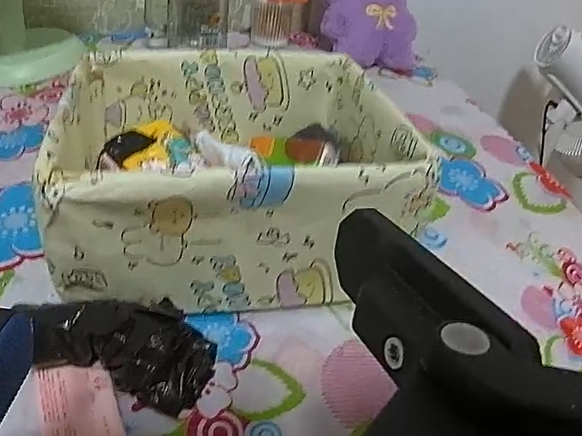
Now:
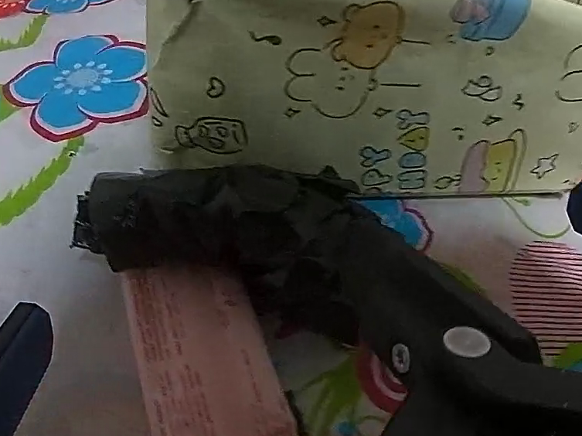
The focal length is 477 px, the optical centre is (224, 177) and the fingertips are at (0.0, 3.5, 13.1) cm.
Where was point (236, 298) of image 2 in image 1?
[103, 385]
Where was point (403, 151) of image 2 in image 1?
[223, 283]
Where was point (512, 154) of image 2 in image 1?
[320, 276]
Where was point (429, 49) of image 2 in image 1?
[220, 219]
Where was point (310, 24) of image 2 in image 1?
[129, 214]
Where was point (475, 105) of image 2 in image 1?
[271, 248]
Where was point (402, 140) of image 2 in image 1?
[219, 276]
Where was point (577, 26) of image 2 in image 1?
[345, 184]
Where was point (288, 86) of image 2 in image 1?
[125, 249]
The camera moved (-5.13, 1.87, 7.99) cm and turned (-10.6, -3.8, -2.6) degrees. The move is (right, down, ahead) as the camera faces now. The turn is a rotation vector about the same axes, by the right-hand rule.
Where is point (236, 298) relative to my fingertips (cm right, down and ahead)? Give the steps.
Match in image 1: (103, 385)
Lens distortion: too large to triangulate
Depth ≈ 14.6 cm
Right of the camera = (x - centre x) × depth / focal length = (236 - 224) × 14.6 / 477 = 0.4 cm
Down from the camera = (y - centre y) × depth / focal length = (298 - 177) × 14.6 / 477 = 3.7 cm
From the fingertips = (right, down, depth) - fingertips = (0.4, 3.7, 14.6) - (0.0, 3.5, 13.1) = (0.4, 0.2, 1.5) cm
Would the fingertips close on that exact spot? maybe
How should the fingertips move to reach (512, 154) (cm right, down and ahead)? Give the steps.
Match in image 1: (320, 276)
Lens distortion: too large to triangulate
Depth ≈ 16.8 cm
Right of the camera ≈ 11.7 cm
Down from the camera ≈ -1.0 cm
From the fingertips = (right, down, depth) - fingertips = (11.7, -1.0, 16.8) - (0.0, 3.5, 13.1) = (11.7, -4.5, 3.7) cm
Would the fingertips close on that exact spot? no
